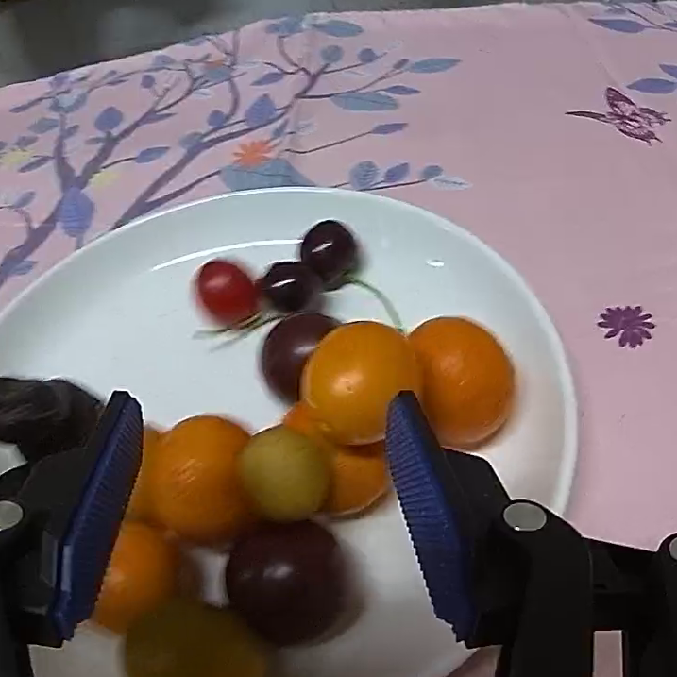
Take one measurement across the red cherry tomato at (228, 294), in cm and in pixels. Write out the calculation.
Real size ≈ 3.0 cm
Opposite edges: (203, 265), (248, 317)
Apparent size = √((248 - 203)² + (317 - 265)²) = 69 px
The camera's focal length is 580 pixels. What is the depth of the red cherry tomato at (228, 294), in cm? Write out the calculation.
Depth = focal length · real size / apparent size = 580 · 3.0 / 69 = 25.2 cm
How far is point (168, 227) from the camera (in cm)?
30.4
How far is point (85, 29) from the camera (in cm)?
101.4
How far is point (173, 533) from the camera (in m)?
0.167
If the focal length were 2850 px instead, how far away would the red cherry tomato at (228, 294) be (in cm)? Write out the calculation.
Depth = focal length · real size / apparent size = 2850 · 3.0 / 69 = 123.9 cm
